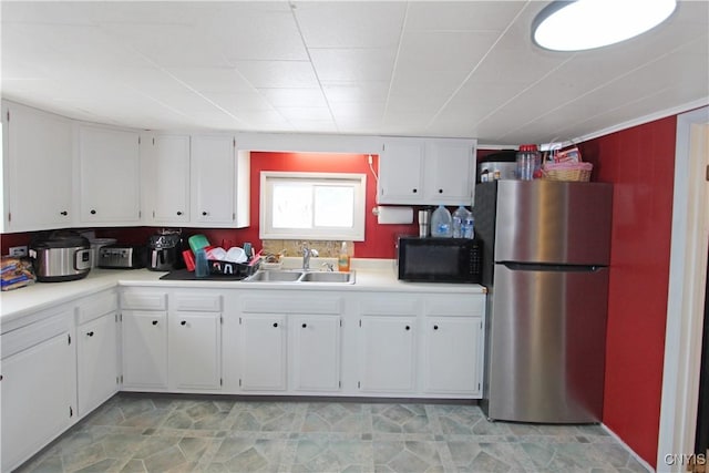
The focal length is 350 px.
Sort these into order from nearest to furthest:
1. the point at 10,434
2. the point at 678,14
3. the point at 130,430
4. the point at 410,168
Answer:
the point at 678,14
the point at 10,434
the point at 130,430
the point at 410,168

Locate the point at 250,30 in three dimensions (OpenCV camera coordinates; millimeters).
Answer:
(-362, -720, 1209)

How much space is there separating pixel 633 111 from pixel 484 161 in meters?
1.05

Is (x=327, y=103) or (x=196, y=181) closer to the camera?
(x=327, y=103)

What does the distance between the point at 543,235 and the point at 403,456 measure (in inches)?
64.7

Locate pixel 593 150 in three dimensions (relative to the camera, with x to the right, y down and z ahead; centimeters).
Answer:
(175, -63, 253)

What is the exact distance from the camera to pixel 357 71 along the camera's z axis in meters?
1.53

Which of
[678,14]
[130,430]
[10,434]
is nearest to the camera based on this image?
[678,14]

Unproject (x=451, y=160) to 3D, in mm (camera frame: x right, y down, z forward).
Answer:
(793, -626, 2832)

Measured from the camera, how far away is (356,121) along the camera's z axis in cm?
239

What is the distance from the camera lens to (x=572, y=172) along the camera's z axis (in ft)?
7.72

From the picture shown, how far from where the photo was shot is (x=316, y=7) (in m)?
1.06

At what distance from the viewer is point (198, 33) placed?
1.24 meters

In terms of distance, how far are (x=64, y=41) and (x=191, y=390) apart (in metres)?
2.27

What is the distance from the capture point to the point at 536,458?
2.07 meters

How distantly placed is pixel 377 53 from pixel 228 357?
2253 mm

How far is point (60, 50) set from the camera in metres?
1.39

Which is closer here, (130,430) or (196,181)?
(130,430)

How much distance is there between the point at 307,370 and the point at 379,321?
0.65 metres

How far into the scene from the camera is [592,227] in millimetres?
2289

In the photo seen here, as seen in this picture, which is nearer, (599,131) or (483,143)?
(599,131)

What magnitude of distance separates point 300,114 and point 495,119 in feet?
4.14

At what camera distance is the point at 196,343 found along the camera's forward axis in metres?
2.55
